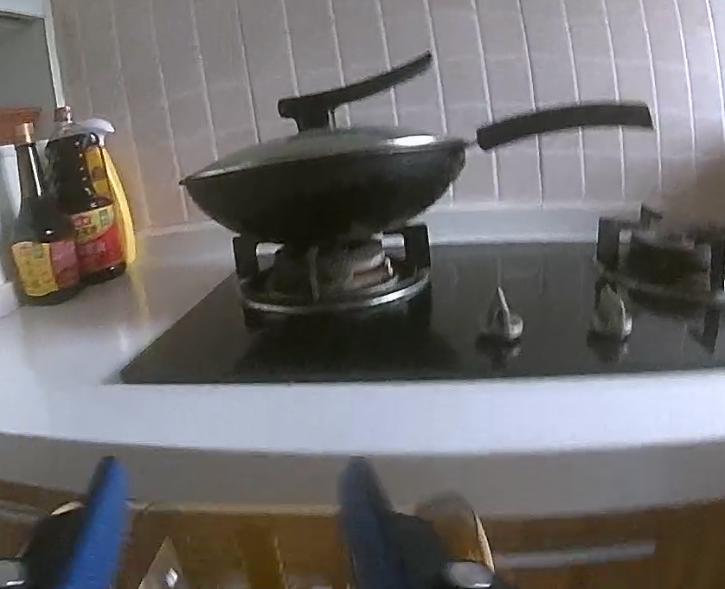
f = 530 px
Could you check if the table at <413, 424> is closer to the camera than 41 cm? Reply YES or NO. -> YES
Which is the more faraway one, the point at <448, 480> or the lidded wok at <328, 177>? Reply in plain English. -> Between the point at <448, 480> and the lidded wok at <328, 177>, the more distant from the lens is the lidded wok at <328, 177>.
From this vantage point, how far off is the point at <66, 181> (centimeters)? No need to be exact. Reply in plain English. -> From where the picture was taken, the point at <66, 181> is about 71 cm away.
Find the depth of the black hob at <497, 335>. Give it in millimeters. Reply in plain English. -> From the lens, the black hob at <497, 335> is about 423 mm away.
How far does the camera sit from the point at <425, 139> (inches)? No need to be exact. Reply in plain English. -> The point at <425, 139> has a depth from the camera of 18 in.
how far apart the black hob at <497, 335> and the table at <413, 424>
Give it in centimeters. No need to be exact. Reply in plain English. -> The distance from the black hob at <497, 335> to the table at <413, 424> is 13 cm.
